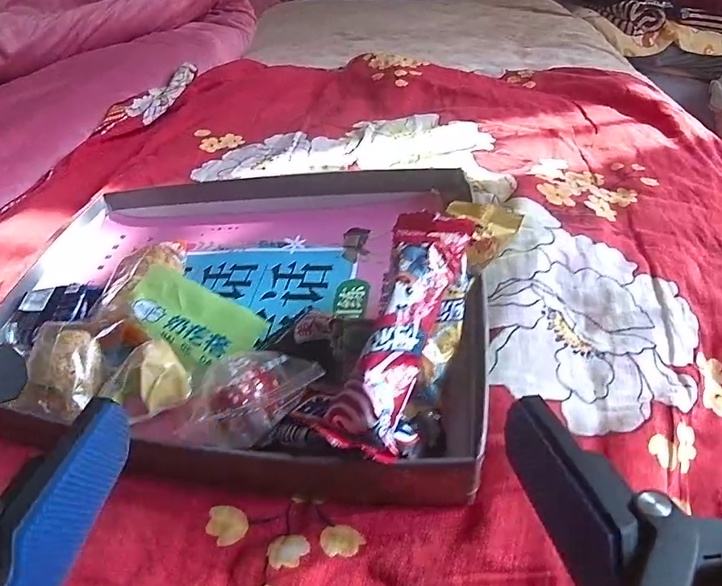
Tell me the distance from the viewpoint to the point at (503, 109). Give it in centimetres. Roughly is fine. 53 centimetres
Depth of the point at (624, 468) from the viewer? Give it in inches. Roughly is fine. 7 inches
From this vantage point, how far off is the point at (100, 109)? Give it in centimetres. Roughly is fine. 58 centimetres
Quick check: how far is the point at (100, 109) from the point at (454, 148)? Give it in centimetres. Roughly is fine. 48 centimetres
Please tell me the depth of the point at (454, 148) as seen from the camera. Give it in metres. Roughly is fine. 0.44 metres
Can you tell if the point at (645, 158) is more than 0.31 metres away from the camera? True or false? true
